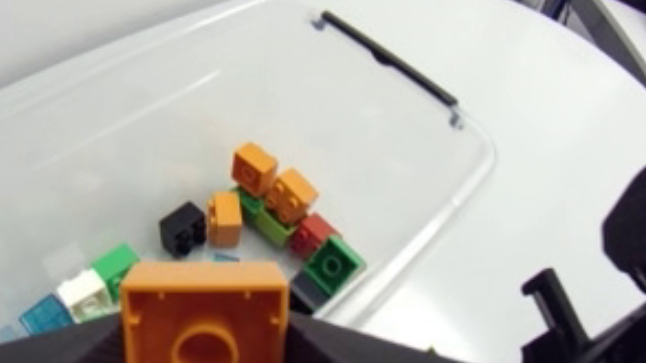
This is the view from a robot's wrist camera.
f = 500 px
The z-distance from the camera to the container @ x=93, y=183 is 28 centimetres.
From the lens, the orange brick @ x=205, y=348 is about 10 centimetres away.
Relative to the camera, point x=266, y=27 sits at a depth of 33 centimetres.
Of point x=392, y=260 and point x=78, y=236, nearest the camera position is point x=392, y=260.
